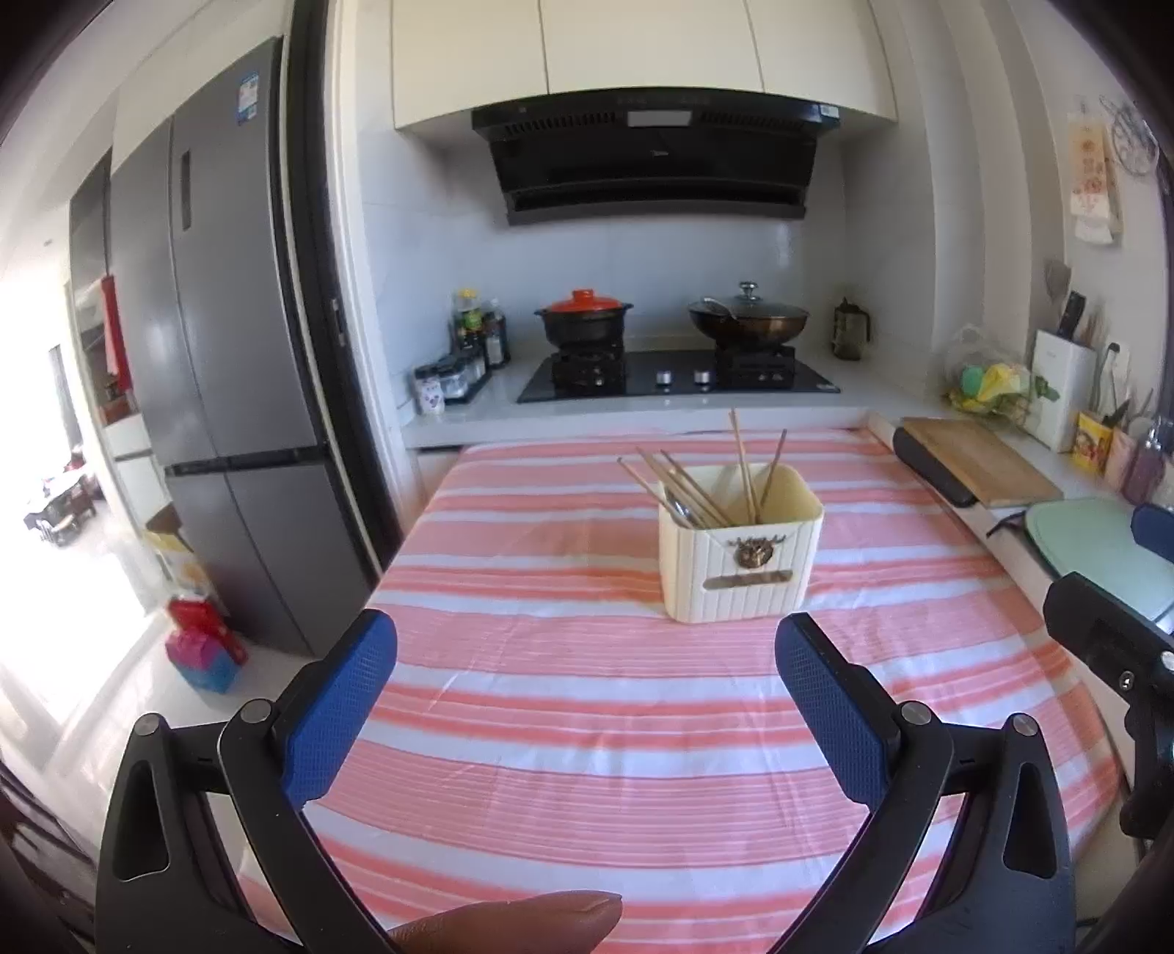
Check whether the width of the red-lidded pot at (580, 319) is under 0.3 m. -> yep
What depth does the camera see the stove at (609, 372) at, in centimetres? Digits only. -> 110.4
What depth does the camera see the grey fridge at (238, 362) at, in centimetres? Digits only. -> 82.1
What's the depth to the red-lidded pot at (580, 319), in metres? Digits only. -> 1.033
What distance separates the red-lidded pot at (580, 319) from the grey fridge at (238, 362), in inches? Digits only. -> 33.4
